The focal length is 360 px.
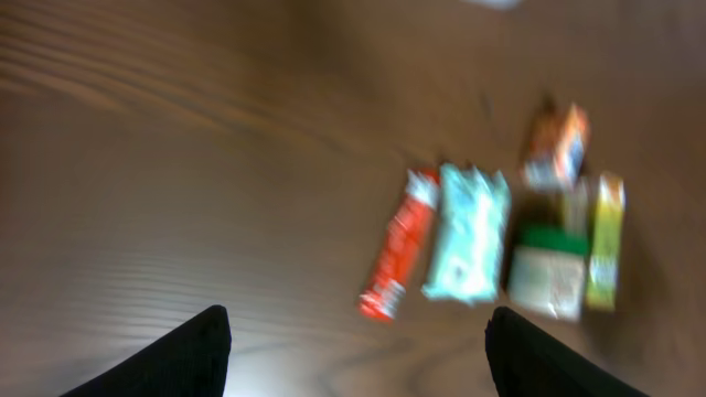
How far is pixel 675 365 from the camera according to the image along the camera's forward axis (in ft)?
1.623

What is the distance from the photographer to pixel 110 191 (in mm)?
279

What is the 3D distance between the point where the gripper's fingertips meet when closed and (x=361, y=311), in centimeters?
26.2

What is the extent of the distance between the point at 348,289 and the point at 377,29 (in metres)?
0.254

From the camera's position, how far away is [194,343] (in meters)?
0.080

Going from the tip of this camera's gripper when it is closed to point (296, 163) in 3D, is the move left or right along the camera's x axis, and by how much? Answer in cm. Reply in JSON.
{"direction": "left", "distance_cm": 5.3}

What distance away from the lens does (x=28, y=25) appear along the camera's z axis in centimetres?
26.2

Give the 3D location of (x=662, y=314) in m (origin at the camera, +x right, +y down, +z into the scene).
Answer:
(0.420, 0.159, 0.485)

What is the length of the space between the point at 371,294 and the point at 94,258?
0.769 ft

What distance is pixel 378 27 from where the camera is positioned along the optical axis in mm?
350

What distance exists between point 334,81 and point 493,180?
19.2 centimetres

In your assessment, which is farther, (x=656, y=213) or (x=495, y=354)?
(x=656, y=213)

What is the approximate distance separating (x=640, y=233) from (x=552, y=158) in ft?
0.714

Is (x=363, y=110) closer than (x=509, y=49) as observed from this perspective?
Yes

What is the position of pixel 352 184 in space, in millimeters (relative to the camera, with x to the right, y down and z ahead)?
(-3, -14, 342)

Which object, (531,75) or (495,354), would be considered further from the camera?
(531,75)

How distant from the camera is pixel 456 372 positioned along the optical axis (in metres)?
0.381

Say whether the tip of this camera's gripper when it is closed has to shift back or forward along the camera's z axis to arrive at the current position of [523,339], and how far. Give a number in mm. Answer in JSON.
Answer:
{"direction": "back", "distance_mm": 23}

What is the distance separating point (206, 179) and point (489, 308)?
0.319 m

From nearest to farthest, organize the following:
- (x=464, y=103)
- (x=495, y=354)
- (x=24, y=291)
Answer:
1. (x=495, y=354)
2. (x=24, y=291)
3. (x=464, y=103)

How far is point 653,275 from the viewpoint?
47.9cm

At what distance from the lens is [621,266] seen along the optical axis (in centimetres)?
45.9

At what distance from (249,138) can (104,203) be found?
12.3 centimetres

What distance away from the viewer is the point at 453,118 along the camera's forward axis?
377 mm

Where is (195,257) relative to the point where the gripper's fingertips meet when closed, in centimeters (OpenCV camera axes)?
(-13.3, 1.5, 20.3)

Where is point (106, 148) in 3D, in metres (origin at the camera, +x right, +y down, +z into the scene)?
(-0.195, -0.040, 0.277)

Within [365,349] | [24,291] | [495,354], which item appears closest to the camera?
[495,354]
